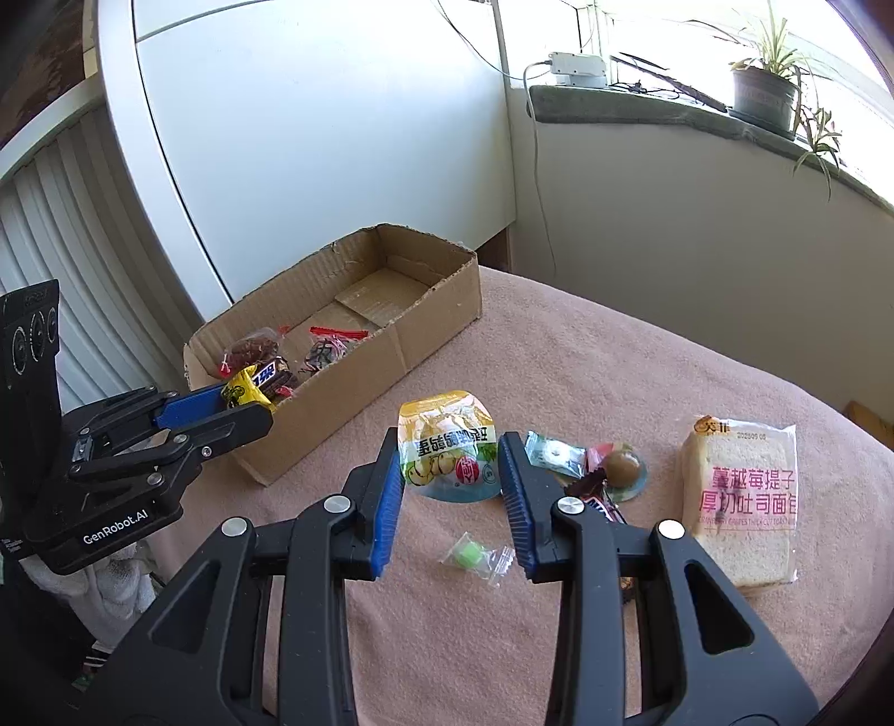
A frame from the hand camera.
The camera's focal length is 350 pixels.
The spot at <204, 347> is 4.6 centimetres above the table.
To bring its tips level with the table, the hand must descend 9.1 centimetres.
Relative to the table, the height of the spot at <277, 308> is 3.1 centimetres.
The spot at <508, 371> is 0.0 centimetres above the table.
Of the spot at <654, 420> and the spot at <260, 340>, the spot at <654, 420> is lower.
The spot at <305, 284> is 3.6 centimetres above the table.
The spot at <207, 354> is 3.7 centimetres above the table.
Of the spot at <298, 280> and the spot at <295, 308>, the spot at <298, 280> is higher.
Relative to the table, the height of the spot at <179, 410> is 10.5 centimetres.
